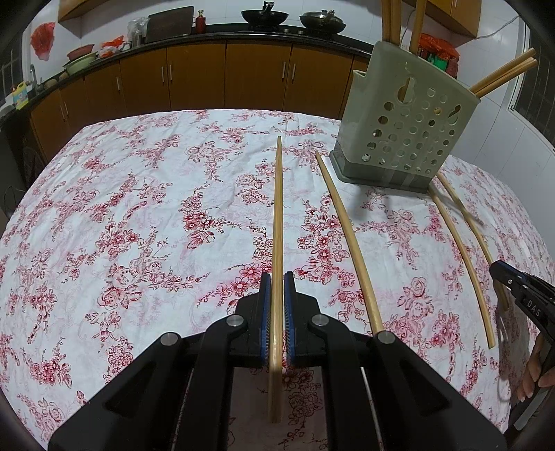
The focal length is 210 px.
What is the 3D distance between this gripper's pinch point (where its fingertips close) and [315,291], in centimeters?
2.6

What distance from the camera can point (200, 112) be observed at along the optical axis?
0.287 meters

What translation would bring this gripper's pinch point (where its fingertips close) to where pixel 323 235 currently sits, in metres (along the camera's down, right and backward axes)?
(-0.027, 0.036, -0.031)

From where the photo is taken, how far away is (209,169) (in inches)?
7.80

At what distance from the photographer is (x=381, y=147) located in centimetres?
17.8

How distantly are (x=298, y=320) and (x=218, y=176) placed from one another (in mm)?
153

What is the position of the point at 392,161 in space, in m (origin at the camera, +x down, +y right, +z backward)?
(-0.066, 0.119, -0.191)

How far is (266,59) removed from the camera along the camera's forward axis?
3.198ft

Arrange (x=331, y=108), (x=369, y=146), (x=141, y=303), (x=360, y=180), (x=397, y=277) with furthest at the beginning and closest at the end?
(x=331, y=108)
(x=360, y=180)
(x=369, y=146)
(x=397, y=277)
(x=141, y=303)

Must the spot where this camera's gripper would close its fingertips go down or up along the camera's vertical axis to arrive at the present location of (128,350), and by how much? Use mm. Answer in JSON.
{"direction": "down", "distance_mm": 40}

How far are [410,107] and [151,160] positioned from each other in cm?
26.3

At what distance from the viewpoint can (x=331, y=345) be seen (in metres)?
0.063

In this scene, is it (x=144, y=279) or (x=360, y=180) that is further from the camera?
(x=360, y=180)

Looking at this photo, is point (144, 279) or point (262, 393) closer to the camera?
point (262, 393)

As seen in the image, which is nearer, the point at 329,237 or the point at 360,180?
the point at 329,237

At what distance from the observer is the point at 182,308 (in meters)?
0.113

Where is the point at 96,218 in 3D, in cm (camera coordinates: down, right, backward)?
(-0.6, -16.3, -14.3)

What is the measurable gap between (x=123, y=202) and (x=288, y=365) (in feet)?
0.608

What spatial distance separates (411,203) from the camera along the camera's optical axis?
0.205 meters

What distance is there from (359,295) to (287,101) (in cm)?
135.5

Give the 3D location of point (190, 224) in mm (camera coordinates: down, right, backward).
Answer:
(-1, -65, -154)

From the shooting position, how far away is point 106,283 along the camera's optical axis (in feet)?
0.364

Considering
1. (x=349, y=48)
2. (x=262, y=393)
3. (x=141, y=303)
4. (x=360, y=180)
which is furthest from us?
(x=349, y=48)

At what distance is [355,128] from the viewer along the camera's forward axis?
171 mm

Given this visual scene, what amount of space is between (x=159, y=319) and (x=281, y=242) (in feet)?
0.315

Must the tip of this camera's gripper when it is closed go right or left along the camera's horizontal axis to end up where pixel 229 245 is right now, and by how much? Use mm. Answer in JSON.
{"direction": "left", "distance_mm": 33}

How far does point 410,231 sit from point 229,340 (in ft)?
0.603
